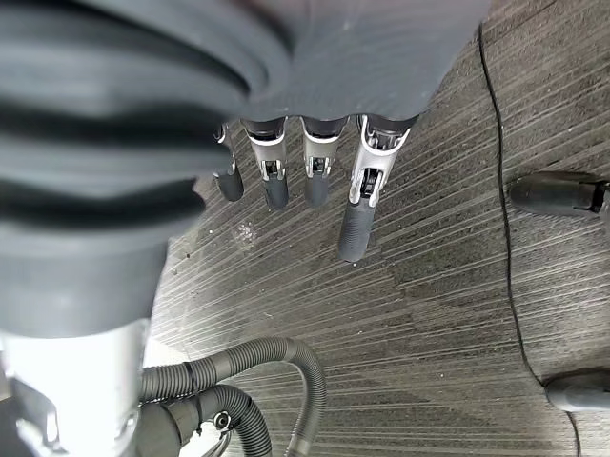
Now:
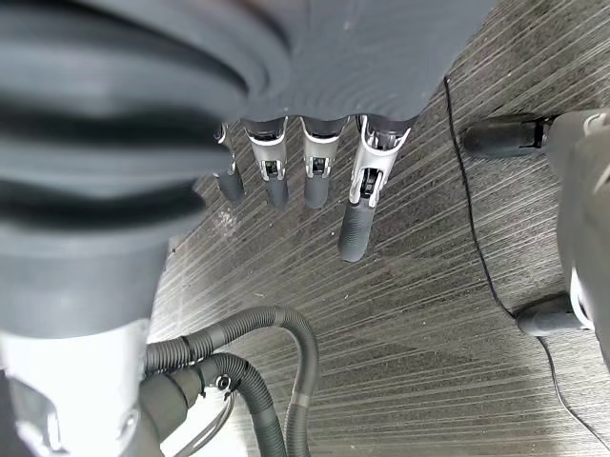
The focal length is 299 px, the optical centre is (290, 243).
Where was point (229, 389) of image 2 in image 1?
[227, 428]
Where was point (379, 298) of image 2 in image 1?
[396, 340]
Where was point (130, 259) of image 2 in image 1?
on the gripper
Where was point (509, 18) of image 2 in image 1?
[577, 72]
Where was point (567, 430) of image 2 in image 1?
out of view
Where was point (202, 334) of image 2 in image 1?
[207, 362]
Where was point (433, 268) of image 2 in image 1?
[459, 319]
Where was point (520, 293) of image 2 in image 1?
[553, 361]
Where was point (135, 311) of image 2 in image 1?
on the gripper
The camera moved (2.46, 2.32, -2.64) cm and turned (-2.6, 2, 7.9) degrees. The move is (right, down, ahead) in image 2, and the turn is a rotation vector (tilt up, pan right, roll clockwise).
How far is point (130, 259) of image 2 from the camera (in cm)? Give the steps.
Match in image 1: it moves with the camera, so can't triangulate
Estimated depth ≈ 5.3 cm
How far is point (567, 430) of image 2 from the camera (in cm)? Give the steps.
Match in image 1: out of view, so can't triangulate
Estimated depth ≈ 60.3 cm
